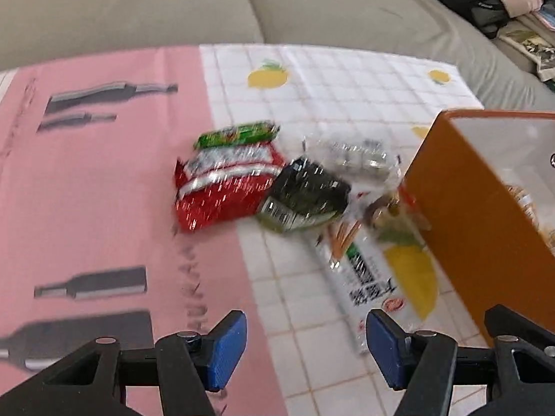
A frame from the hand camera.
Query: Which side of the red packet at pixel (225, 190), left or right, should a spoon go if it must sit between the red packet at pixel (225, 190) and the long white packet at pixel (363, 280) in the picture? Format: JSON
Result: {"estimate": "right"}
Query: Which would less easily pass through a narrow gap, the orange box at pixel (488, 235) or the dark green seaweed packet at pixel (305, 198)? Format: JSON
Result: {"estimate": "the orange box"}
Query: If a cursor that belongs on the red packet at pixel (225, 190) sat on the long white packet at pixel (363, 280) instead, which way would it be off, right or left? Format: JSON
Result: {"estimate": "right"}
